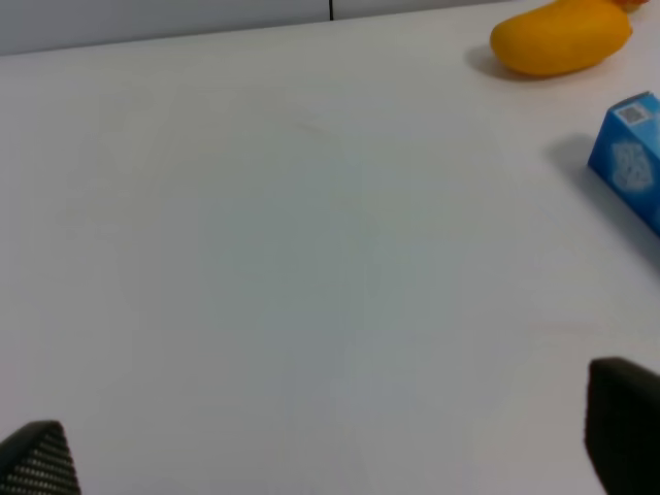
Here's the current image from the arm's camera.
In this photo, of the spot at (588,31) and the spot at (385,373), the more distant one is the spot at (588,31).
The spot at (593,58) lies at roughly 21.9 inches from the camera.
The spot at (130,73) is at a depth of 24.9 inches.
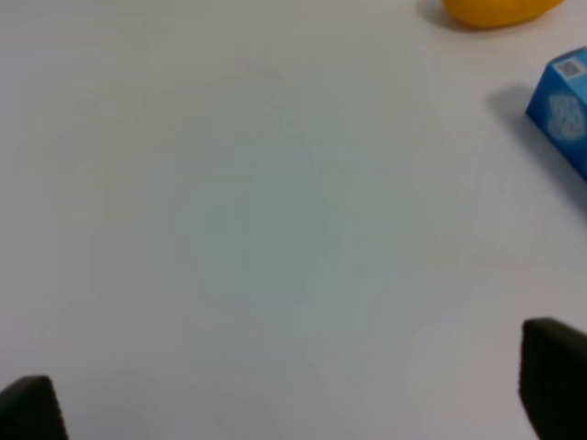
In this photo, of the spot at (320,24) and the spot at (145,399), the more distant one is the spot at (320,24).
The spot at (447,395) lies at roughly 14.1 inches from the camera.
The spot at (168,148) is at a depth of 19.3 inches.
